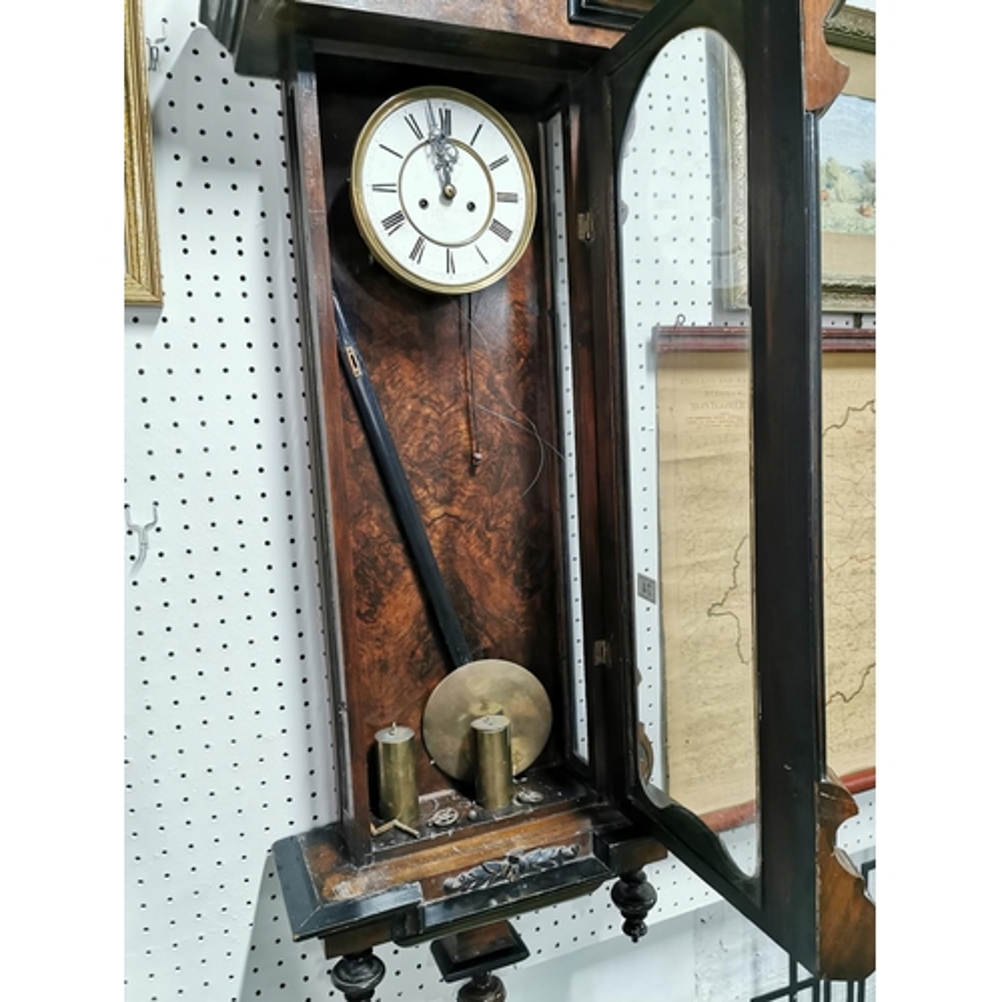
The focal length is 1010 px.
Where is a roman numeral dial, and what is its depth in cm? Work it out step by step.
Location: (443, 191)
Edges: (407, 91), (475, 289)
Span in pixels = √((475 − 407)² + (289 − 91)²) = 209 px
Actual span ≈ 19.4 cm
Distance = focal length × actual span ÷ span in pixels = 1010 × 19.4 ÷ 209 = 93.8 cm
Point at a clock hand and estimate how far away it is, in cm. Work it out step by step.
Location: (441, 153)
Edges: (429, 101), (451, 199)
Span in pixels = √((451 − 429)² + (199 − 101)²) = 100 px
Actual span ≈ 9.3 cm
Distance = focal length × actual span ÷ span in pixels = 1010 × 9.3 ÷ 100 = 93.9 cm
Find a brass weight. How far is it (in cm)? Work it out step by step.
Location: (397, 774)
Edges: (393, 724), (401, 822)
Span in pixels = √((401 − 393)² + (822 − 724)²) = 98 px
Actual span ≈ 9.3 cm
Distance = focal length × actual span ÷ span in pixels = 1010 × 9.3 ÷ 98 = 95.8 cm
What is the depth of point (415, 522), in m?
0.991
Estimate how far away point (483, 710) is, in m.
1.023
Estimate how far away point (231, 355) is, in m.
0.937
